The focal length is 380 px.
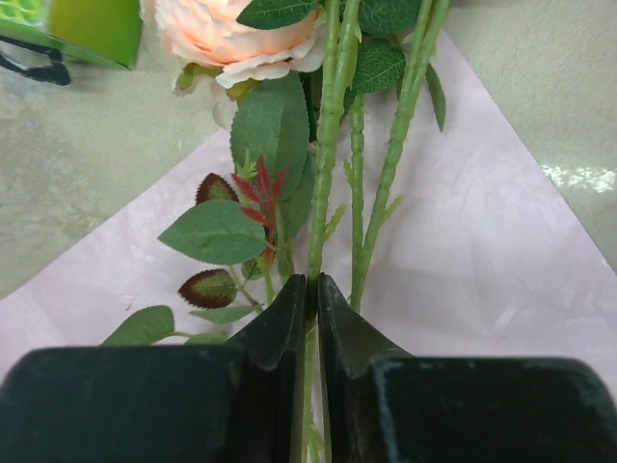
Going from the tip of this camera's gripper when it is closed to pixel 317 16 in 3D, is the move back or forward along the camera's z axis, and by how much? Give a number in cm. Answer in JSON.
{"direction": "back", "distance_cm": 1.9}

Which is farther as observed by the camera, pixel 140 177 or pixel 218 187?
pixel 140 177

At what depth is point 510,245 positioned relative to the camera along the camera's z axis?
17.1 cm

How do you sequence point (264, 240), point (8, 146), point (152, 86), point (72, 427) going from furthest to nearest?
point (8, 146), point (152, 86), point (264, 240), point (72, 427)

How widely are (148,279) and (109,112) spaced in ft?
0.316

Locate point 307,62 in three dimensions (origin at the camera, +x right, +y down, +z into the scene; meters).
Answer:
(-0.003, -0.062, 0.134)

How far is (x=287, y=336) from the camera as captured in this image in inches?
3.46

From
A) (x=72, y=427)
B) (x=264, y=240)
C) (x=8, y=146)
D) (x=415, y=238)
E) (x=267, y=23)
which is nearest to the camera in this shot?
(x=72, y=427)

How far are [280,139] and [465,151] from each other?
0.085 meters

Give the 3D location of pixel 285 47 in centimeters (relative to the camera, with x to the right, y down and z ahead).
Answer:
(-1.0, -6.5, 13.0)

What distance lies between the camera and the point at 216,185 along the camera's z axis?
16.3 cm

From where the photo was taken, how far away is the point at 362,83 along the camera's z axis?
147mm

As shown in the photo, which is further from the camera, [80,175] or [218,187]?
[80,175]

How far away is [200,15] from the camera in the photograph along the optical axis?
0.424 ft

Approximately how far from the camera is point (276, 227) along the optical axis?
0.153 meters

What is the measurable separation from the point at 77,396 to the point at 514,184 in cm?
17.7

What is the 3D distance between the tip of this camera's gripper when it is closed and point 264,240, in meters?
0.026

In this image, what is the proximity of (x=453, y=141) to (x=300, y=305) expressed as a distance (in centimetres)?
10.8

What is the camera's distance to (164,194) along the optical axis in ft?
0.681

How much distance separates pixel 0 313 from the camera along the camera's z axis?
249mm

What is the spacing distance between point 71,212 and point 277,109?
0.160 metres

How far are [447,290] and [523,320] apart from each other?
0.036 metres

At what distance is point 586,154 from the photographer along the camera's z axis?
0.522ft

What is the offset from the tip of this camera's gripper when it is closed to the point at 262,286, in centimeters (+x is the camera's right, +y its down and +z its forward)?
(-2.4, 0.5, 3.0)

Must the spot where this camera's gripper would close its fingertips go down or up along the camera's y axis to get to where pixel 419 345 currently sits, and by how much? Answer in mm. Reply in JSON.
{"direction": "down", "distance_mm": 36}

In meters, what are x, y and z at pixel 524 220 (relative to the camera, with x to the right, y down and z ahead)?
(0.093, -0.008, 0.168)

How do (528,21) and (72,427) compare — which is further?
(528,21)
